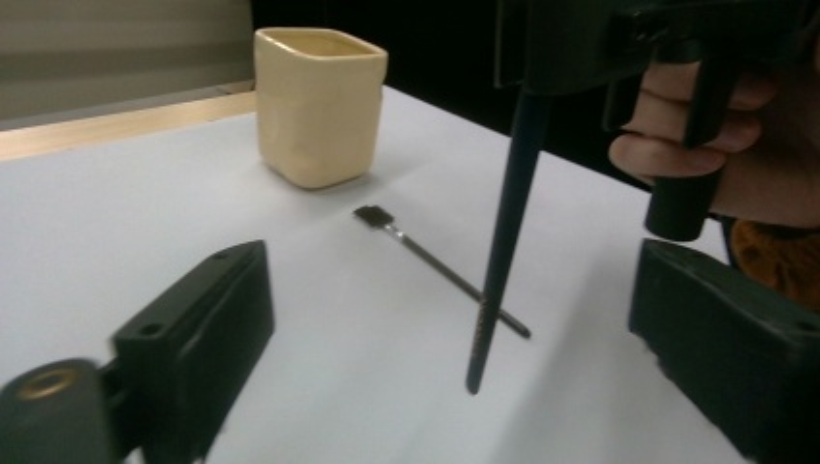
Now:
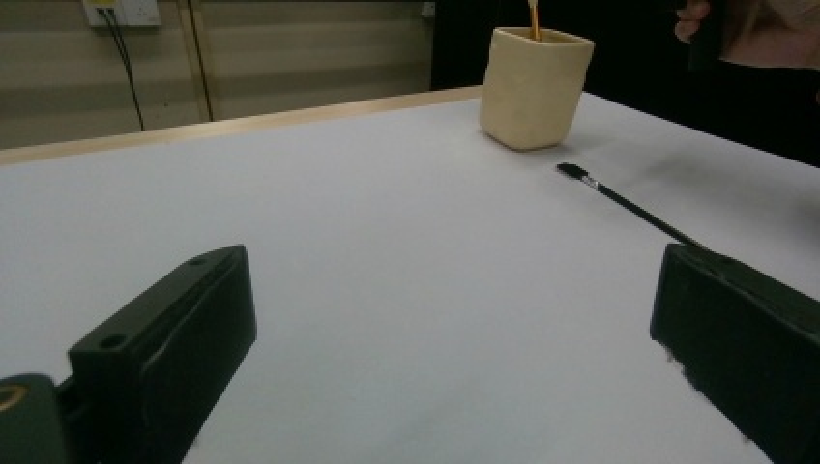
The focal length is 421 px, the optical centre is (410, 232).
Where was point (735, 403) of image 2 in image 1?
on the gripper
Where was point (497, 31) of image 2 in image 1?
[261, 35]
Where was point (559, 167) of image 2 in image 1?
[358, 213]
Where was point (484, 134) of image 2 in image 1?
[267, 168]
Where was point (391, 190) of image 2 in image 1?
[89, 292]
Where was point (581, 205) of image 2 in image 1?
[378, 274]
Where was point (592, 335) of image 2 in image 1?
out of view
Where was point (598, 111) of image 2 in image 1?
[415, 117]
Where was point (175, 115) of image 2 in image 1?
out of view
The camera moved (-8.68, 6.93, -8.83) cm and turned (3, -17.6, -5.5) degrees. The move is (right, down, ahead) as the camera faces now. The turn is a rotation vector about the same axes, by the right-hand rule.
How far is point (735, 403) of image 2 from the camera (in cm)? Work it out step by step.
Same point in image 1: it moves with the camera, so can't triangulate
Depth by eye ≈ 7.3 cm
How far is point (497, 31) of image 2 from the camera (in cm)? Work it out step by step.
Same point in image 1: (261, 35)
Lens distortion: small
Without the rotation = (261, 35) rotated by (-3, 17.6, 5.5) degrees = (414, 64)
Parallax in x = 414 − 497 = -83 px
Pixels from centre = 414 − 410 = 4 px
Depth = (focal length × move right − pixels from centre × move ahead) ÷ parallax = (421 × (-8.68) − 4 × (-8.83)) ÷ (-83) = (-3654.28 − (-35.32)) ÷ (-83) = -3618.96 ÷ (-83) = 43.6 cm
